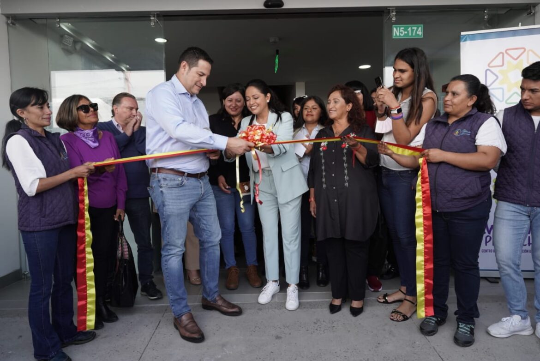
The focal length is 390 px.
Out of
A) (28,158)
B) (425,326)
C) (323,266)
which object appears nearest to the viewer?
(28,158)

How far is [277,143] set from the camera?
3.24m

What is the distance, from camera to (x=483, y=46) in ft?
13.2

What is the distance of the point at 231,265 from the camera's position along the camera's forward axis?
13.5ft

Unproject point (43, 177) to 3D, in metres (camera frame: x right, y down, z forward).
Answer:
(-1.47, -0.02, 2.51)

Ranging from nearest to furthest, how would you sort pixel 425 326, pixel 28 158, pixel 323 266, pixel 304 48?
pixel 28 158 → pixel 425 326 → pixel 323 266 → pixel 304 48

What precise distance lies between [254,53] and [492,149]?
627 centimetres

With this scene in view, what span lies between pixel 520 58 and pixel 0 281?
237 inches

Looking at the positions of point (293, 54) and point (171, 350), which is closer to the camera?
point (171, 350)

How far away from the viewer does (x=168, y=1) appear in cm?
433

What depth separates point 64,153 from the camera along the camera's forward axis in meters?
2.79

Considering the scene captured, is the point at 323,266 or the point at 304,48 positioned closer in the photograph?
the point at 323,266

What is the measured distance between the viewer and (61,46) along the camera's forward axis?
455cm

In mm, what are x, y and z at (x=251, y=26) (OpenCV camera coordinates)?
(-301, -2541, 6383)

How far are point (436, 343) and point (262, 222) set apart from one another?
5.73 feet

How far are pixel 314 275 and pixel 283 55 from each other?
212 inches

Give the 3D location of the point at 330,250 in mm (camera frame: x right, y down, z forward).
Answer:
(517, 604, 3316)

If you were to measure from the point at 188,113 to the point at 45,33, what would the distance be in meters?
2.84

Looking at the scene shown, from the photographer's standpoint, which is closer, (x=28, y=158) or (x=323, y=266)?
(x=28, y=158)

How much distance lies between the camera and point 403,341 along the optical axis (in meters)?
2.84

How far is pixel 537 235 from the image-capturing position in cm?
279

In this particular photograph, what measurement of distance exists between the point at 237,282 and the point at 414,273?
174cm

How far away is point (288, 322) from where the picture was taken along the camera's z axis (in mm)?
3186
